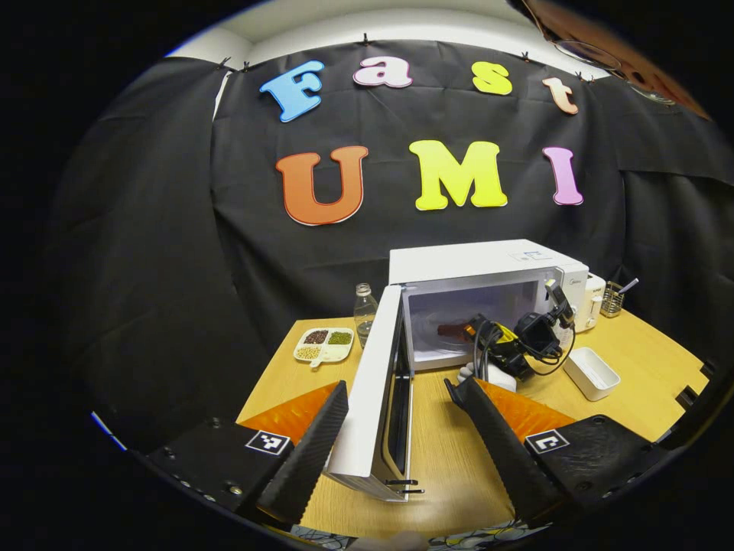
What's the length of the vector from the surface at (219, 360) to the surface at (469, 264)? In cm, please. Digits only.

83.9

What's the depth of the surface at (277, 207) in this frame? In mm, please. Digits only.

744

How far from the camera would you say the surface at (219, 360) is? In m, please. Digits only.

0.687

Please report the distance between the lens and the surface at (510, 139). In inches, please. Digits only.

26.3

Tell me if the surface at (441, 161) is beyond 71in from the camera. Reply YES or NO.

NO

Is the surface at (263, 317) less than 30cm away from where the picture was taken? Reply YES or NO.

NO

